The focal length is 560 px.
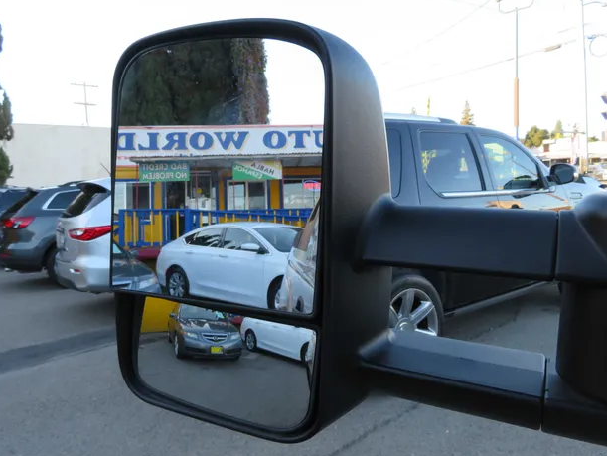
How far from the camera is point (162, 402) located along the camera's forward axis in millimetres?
1077

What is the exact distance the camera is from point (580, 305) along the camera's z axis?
2.38ft

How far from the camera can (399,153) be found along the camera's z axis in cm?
250

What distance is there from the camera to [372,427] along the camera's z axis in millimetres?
3836

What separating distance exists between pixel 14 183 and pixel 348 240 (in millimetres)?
37945

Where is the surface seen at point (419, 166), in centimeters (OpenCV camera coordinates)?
(53, -28, 258)

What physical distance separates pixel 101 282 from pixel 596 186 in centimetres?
508

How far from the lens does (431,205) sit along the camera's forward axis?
893mm

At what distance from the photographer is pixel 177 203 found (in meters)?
0.96

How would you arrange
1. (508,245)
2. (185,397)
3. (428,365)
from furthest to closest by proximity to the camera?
(185,397)
(428,365)
(508,245)

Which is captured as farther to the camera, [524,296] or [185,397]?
[524,296]

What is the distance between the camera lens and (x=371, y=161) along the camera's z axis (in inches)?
35.0

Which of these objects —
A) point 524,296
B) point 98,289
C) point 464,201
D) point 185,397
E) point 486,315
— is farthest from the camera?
point 98,289

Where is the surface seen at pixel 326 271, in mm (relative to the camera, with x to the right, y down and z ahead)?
(32, 61, 779)

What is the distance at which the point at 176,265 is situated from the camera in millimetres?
965

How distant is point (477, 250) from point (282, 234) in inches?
11.9

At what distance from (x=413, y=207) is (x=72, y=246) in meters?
6.74

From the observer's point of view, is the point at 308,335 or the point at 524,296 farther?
the point at 524,296

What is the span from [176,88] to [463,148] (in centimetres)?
270

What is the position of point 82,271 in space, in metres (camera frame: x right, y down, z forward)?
(-2.61, 0.52, 6.59)

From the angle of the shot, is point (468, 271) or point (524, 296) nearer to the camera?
point (468, 271)

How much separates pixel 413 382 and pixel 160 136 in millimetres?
602

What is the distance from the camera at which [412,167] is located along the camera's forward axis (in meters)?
2.29
